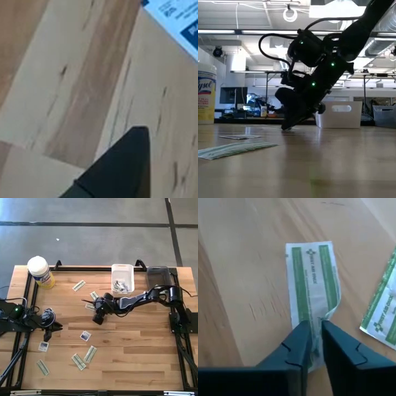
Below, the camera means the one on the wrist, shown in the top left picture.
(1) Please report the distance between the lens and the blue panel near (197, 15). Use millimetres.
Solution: 240 millimetres
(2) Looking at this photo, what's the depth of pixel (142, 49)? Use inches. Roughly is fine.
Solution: 9 inches
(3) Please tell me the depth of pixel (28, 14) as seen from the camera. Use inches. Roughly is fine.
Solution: 8 inches
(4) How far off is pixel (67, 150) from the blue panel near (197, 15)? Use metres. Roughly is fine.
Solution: 0.11 metres
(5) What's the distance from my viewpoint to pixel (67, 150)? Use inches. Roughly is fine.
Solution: 8 inches
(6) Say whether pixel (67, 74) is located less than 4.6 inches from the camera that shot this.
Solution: no
